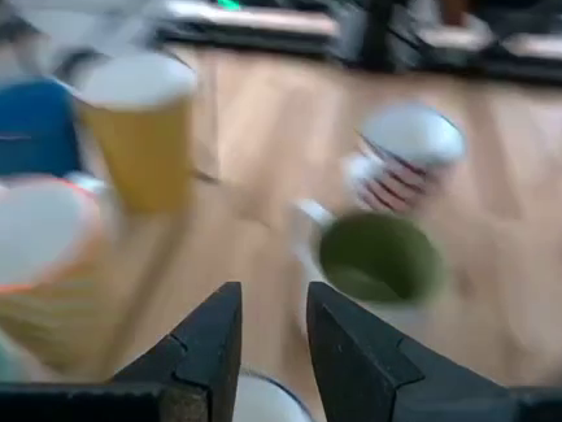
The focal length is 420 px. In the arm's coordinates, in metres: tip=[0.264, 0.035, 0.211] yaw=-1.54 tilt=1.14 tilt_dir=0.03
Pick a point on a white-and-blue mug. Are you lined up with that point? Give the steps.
White-and-blue mug: pixel (270, 420)
Spot straight below the gripper: below the image
Offset right in the image ≈ 0.002 m
Offset up in the image ≈ 0.017 m
Image right, in the arm's axes = (cos(yaw), sin(yaw)) = (cos(-1.54), sin(-1.54)) = (0.031, -1.000)
Image up, in the arm's axes = (-sin(yaw), cos(yaw)) = (1.000, 0.031)
Move = offset right × image right + offset up × image up = 0.002 × (0.031, -1.000) + 0.017 × (1.000, 0.031) = (0.017, -0.001) m
Goal = tip + move = (0.264, 0.035) + (0.017, -0.001) = (0.281, 0.034) m
Distance to move = √(0.017² + (-0.001)²) = 0.017 m
Lined up (within 0.02 m)? 0.017 < 0.02, so yes
